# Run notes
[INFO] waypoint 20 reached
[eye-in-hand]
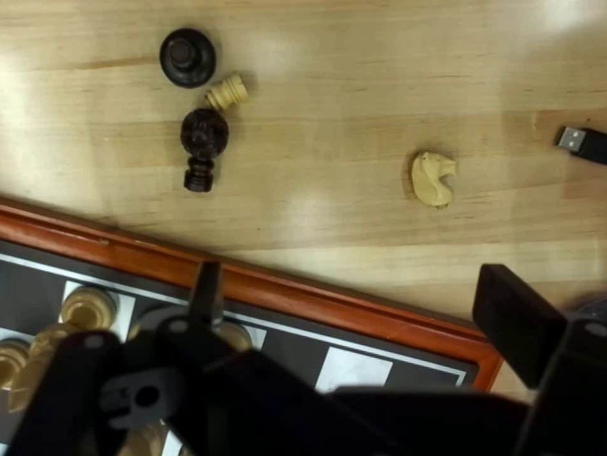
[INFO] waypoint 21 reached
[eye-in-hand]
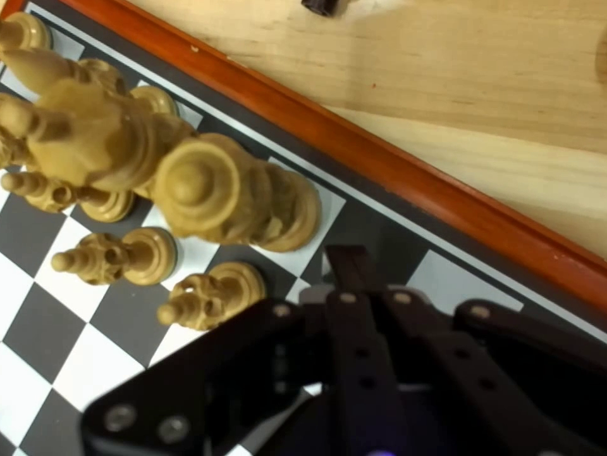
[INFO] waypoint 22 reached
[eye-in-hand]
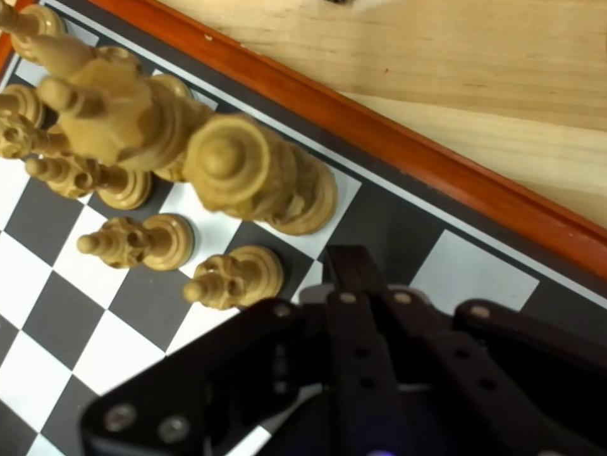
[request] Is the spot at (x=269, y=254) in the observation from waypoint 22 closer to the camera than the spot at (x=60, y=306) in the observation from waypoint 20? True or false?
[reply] true
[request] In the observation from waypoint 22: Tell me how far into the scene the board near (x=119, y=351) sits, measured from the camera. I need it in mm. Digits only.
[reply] 231
